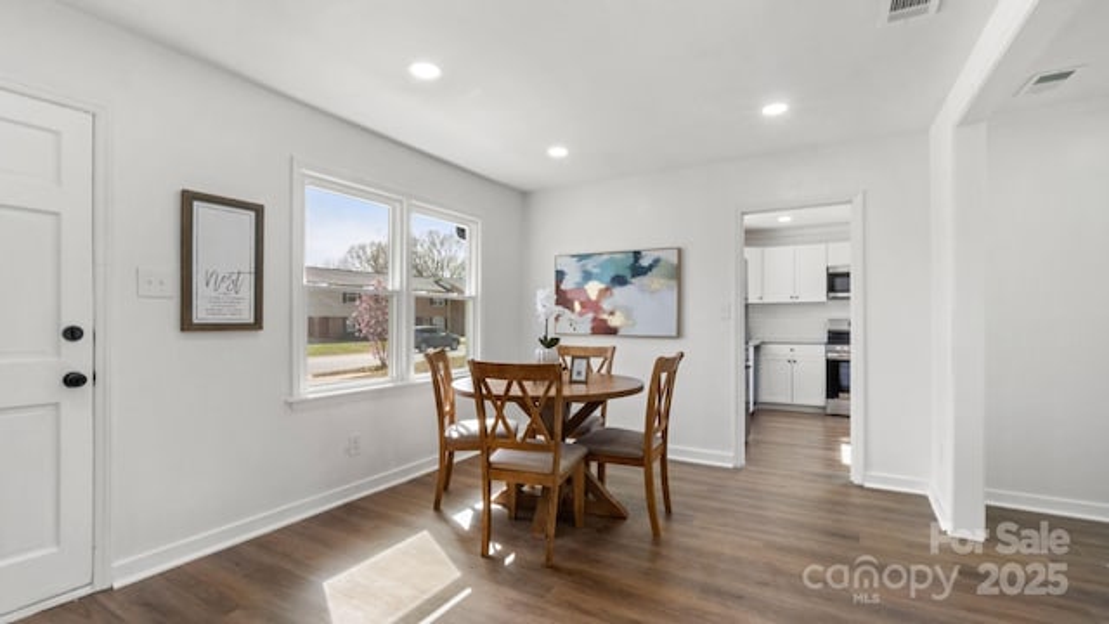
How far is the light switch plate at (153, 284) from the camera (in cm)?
247.3
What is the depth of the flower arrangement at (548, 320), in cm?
341.6
